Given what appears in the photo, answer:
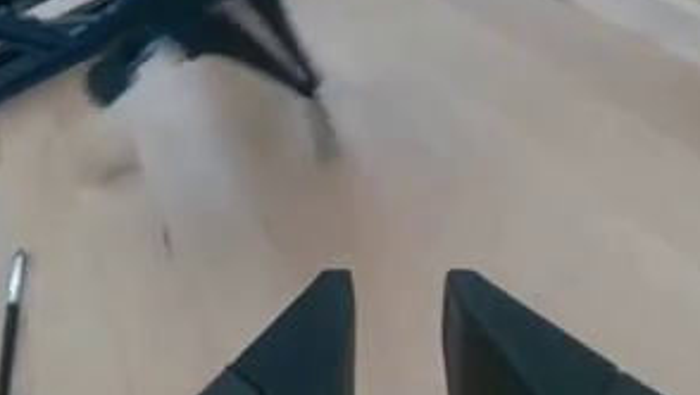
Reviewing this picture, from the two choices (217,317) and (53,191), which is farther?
(53,191)

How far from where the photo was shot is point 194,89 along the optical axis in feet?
1.866

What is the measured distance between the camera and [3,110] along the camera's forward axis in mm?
643

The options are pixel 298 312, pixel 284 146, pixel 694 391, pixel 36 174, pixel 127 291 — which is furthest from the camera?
pixel 36 174

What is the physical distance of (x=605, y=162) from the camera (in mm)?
381

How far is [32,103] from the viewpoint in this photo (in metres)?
0.638

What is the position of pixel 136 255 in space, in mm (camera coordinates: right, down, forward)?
(-121, 33, 438)

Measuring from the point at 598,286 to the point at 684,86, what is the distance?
0.470ft

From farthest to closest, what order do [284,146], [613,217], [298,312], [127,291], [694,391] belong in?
1. [284,146]
2. [127,291]
3. [613,217]
4. [694,391]
5. [298,312]

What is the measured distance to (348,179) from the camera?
43.1cm

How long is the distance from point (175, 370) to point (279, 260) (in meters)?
0.076

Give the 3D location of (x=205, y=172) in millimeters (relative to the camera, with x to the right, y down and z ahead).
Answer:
(-90, -16, 480)

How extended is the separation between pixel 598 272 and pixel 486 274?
0.048 meters

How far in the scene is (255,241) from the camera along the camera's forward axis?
41.5 cm

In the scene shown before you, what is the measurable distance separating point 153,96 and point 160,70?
40 millimetres

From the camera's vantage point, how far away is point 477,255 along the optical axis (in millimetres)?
361

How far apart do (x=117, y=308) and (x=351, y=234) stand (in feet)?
0.428

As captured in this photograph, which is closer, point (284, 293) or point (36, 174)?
point (284, 293)

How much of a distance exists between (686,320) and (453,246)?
0.108 metres

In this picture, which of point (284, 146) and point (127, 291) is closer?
point (127, 291)

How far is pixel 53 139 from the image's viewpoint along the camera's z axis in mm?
577

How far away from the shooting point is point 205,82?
1.882 ft

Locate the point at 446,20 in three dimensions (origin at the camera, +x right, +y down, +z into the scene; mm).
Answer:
(65, -121, 532)
